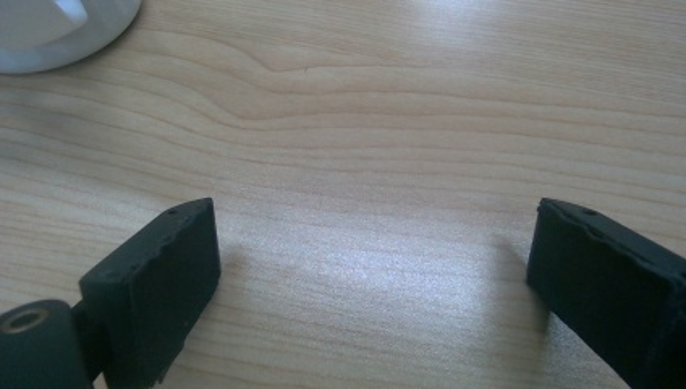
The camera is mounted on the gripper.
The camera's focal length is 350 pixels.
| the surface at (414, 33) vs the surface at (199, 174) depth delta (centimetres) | 3.1 |
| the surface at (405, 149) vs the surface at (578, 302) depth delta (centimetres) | 4.7 |
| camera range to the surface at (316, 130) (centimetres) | 12.5 |
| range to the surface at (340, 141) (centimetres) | 12.3 |
